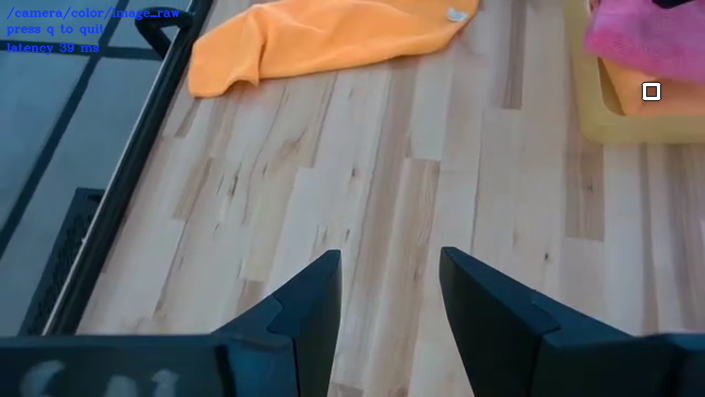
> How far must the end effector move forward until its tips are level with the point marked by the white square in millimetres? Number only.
272
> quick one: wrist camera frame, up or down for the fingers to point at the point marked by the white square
up
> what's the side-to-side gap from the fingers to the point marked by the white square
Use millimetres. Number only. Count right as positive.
283
